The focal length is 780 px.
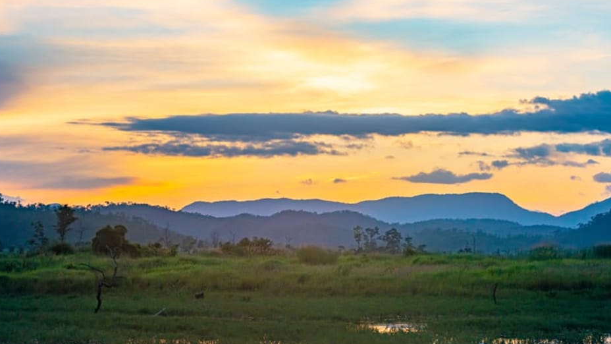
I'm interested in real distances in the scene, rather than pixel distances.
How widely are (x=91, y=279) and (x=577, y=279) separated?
2435cm

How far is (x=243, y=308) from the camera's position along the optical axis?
105ft

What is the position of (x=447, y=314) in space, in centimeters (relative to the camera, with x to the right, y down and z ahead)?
(566, 566, 3119)

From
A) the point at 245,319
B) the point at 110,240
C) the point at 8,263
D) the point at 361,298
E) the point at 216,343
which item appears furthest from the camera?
the point at 110,240

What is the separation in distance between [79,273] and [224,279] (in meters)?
8.55

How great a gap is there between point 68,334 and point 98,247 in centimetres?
4521

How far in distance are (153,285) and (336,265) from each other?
679 inches

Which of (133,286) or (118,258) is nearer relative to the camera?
(133,286)

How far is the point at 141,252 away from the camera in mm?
65817

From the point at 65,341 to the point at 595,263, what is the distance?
3437 cm

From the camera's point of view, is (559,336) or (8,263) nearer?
(559,336)

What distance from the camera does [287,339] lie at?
78.9 ft

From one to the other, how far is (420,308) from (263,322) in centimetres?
778

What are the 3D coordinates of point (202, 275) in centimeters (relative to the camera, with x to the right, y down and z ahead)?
(-543, 546, 4101)

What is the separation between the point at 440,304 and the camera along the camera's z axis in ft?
110

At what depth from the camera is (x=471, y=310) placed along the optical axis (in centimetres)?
3165

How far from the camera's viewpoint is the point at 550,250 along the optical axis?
62281mm

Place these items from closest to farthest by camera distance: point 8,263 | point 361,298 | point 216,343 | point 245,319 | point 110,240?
point 216,343, point 245,319, point 361,298, point 8,263, point 110,240

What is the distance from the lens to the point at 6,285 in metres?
39.4

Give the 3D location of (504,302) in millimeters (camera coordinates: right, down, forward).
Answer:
(8724, 5726, 34250)

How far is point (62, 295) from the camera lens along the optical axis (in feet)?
122

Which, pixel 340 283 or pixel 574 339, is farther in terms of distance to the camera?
pixel 340 283

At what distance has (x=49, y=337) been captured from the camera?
2374 cm
